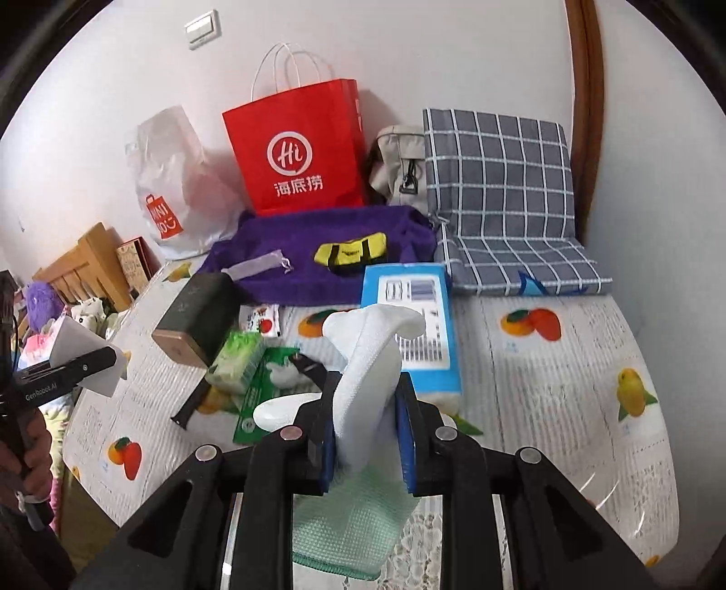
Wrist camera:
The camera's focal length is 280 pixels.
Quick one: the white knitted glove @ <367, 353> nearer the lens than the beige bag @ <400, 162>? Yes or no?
Yes

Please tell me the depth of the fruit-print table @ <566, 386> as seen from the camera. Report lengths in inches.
9.2 in

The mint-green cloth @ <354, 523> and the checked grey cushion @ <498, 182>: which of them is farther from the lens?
The checked grey cushion

